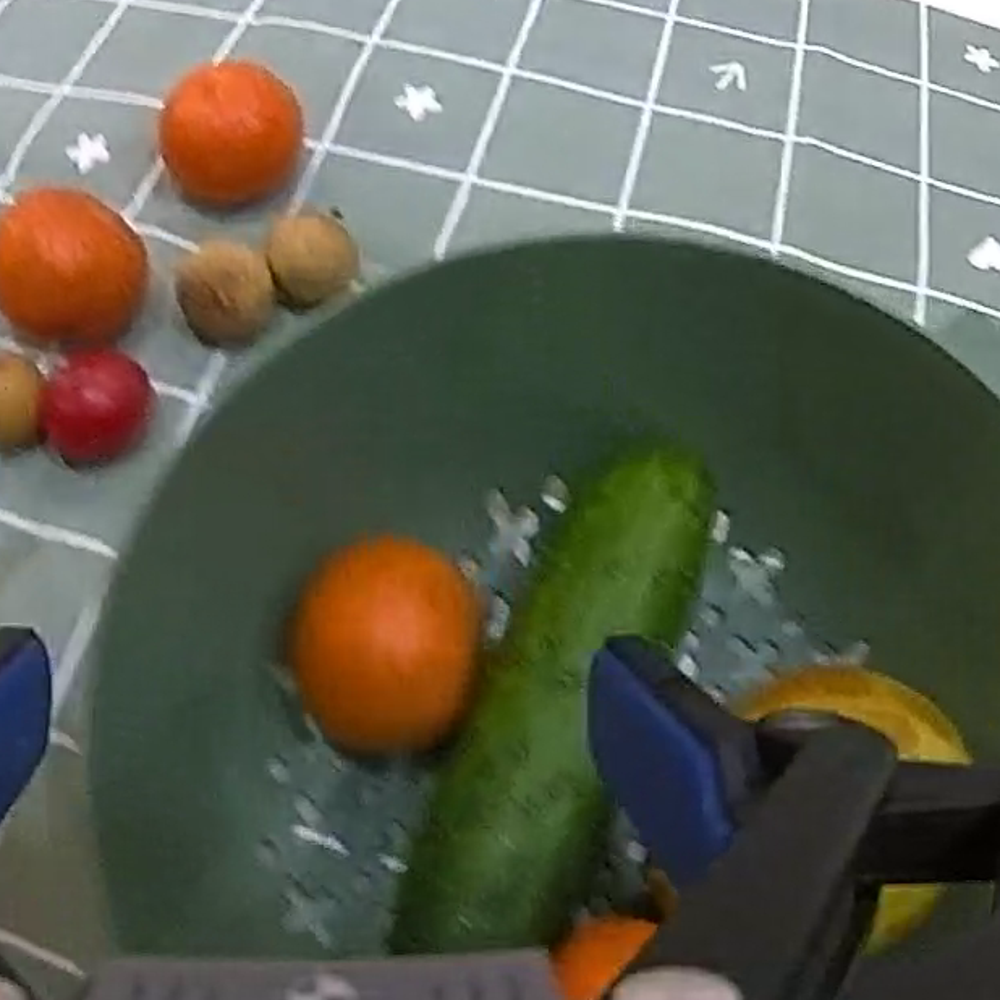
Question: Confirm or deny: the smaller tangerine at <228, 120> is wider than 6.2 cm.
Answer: no

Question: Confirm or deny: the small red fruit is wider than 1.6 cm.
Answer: yes

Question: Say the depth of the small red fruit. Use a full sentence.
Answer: The small red fruit lies at roughly 30.1 cm from the camera.

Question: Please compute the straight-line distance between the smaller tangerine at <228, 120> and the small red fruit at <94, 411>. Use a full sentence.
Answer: The straight-line distance between the smaller tangerine at <228, 120> and the small red fruit at <94, 411> is 9.4 cm.

